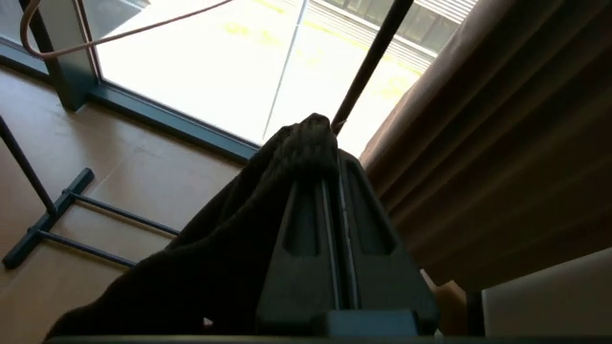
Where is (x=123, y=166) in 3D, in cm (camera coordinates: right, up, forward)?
(-79.9, 2.8, 135.0)

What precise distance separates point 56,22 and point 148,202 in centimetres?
75.9

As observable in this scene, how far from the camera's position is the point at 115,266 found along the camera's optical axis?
44.25 inches

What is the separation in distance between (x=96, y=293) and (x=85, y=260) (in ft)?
0.44

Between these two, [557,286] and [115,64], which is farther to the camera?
[115,64]

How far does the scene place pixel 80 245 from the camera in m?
1.11

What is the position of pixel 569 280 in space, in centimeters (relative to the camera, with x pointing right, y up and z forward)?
(84.4, -34.3, 97.8)

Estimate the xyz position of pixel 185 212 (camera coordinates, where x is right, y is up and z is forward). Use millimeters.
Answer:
(-515, -169, 1321)

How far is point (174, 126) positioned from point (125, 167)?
295 mm

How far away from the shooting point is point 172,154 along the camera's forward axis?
1.47 meters

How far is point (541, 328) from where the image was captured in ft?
3.31

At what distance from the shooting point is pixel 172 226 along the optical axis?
1267 millimetres

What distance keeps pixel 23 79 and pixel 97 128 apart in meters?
0.46

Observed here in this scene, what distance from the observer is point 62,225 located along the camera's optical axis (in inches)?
45.23

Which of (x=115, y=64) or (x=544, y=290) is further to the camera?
(x=115, y=64)

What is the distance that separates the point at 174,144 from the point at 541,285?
1608mm

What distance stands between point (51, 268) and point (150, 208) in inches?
14.82

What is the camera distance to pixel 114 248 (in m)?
1.15

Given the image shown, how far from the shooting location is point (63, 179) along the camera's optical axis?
4.103 feet

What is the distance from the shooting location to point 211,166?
1.49m

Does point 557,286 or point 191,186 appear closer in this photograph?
point 557,286
